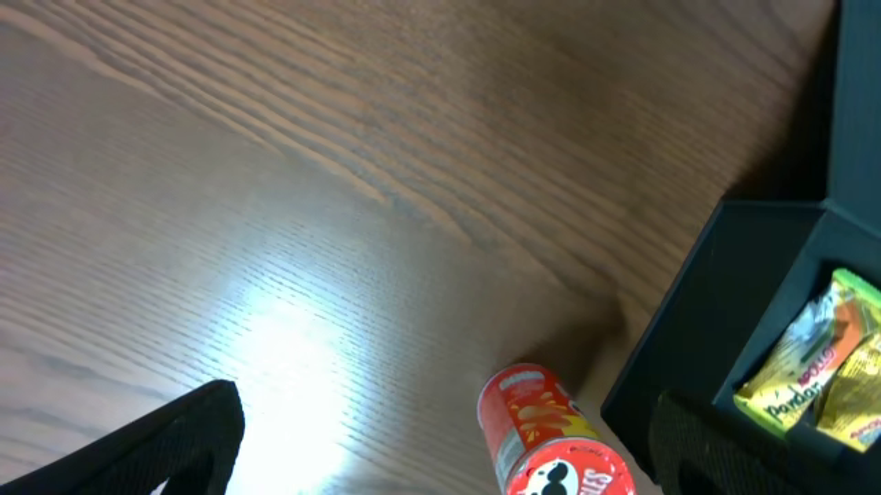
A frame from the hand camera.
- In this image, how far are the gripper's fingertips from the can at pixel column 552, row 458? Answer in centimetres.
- About 16.3 cm
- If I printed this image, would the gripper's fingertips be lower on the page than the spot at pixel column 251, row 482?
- No
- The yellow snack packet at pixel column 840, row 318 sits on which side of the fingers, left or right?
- Right
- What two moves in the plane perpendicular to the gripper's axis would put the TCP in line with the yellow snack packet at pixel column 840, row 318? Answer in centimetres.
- 27.3 cm right; 10.5 cm down
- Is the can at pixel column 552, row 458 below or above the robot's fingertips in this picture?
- Below
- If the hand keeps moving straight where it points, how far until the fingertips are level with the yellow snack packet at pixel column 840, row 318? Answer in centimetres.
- About 18.2 cm
